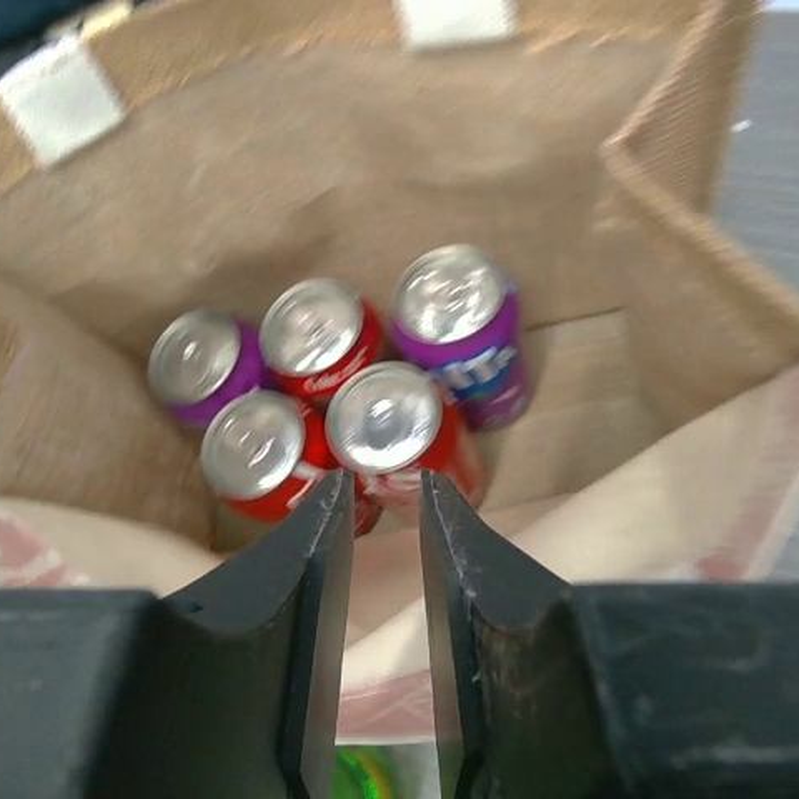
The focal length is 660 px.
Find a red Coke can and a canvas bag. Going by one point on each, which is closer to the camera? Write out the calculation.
Red Coke can: pixel (320, 333), depth: about 33.0 cm
Canvas bag: pixel (245, 148), depth: about 28.6 cm
Depths: 28.6 < 33.0
Answer: canvas bag
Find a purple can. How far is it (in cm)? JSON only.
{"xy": [456, 317], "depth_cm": 31.4}
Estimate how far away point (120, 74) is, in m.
0.242
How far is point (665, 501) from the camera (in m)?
0.216
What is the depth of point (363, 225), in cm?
34.6
